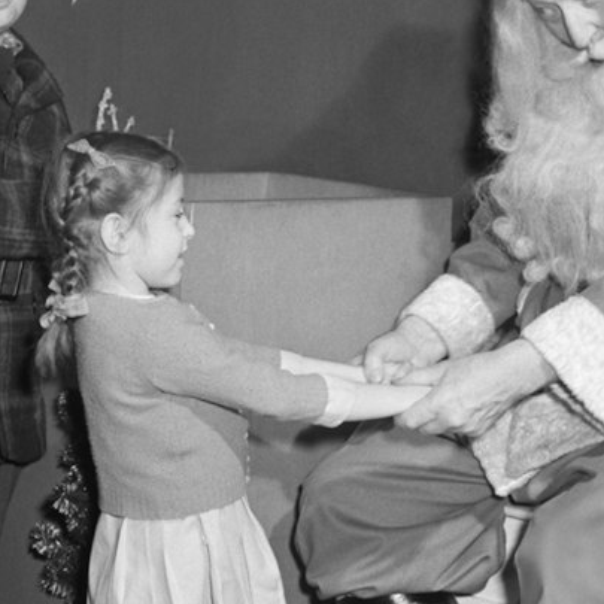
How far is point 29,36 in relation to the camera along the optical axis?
202 inches

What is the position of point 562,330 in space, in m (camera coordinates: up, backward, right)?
(-0.05, -3.01, 0.42)

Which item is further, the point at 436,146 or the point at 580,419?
the point at 436,146

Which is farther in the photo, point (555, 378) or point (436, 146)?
point (436, 146)

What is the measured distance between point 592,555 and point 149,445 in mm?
733

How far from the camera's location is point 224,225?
3.52 meters

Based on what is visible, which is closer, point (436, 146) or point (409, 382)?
point (409, 382)

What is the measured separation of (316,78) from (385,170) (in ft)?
1.05

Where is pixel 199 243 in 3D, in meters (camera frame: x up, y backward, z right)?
(0.11, -3.49, -0.19)

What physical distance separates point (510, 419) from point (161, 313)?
66cm

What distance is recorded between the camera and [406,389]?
3.08 meters

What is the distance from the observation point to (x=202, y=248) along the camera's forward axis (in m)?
3.49

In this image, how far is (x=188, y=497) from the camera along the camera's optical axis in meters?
3.06

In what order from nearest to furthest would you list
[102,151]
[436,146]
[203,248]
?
[102,151] → [203,248] → [436,146]

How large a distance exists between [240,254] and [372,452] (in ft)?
1.60

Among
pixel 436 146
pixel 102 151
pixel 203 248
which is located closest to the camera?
pixel 102 151

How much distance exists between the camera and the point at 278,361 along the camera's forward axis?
312 cm

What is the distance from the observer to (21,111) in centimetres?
357

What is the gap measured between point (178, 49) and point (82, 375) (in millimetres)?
2006

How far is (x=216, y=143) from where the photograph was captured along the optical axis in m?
4.84

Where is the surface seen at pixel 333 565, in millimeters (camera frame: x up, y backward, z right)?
(-467, -3311, 55)

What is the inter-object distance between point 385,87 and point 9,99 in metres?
1.17

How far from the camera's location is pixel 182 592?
3061 millimetres
